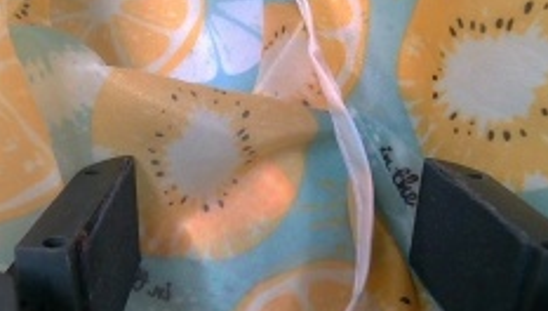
Input: Depth of the pale ribbon near (363, 203) from the viewer?
Output: 10.1 cm
Input: What's the range from the camera to the spot at pixel (328, 239)?
Output: 10.5 cm
Input: How far off is the spot at pixel (168, 48) from whoever took this picture?
Output: 10.8 cm
